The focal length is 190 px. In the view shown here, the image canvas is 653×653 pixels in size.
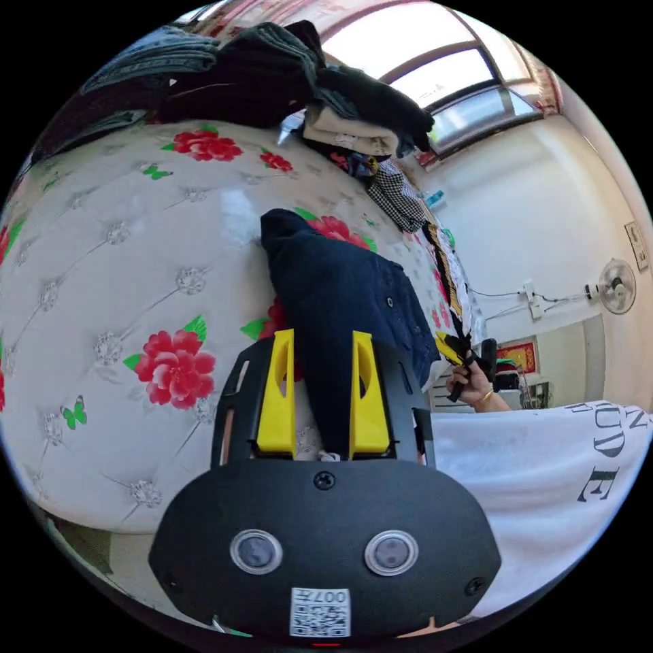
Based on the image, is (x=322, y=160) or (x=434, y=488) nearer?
(x=434, y=488)

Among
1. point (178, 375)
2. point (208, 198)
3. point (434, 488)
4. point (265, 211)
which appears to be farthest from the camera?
point (265, 211)

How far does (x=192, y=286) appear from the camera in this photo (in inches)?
8.52

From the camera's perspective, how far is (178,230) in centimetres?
20.8

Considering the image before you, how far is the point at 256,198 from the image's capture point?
31.7 centimetres

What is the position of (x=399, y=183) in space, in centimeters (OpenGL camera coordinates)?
(30.4, 65.6, -67.0)

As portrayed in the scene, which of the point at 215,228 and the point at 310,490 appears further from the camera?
the point at 215,228

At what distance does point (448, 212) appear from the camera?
2.072 meters

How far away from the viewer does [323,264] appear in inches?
9.36

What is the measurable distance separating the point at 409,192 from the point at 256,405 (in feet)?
3.365

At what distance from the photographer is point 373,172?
0.664m

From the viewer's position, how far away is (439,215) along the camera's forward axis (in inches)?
85.70

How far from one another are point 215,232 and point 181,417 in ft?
0.894

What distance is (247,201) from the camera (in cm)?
30.2

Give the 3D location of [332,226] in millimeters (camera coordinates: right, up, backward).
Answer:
(4, 274, -459)

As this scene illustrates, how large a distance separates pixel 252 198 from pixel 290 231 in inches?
6.28

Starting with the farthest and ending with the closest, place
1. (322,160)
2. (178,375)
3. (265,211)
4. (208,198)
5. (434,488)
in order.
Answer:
(322,160) → (265,211) → (208,198) → (178,375) → (434,488)

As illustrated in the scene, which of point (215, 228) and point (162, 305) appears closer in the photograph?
point (162, 305)

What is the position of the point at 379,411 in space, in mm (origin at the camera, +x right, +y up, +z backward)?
(20, -34, -74)

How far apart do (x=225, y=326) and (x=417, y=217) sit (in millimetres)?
963

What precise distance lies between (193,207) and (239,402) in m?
0.336

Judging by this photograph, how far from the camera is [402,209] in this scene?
29.76 inches

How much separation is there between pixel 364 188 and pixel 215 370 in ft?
3.081
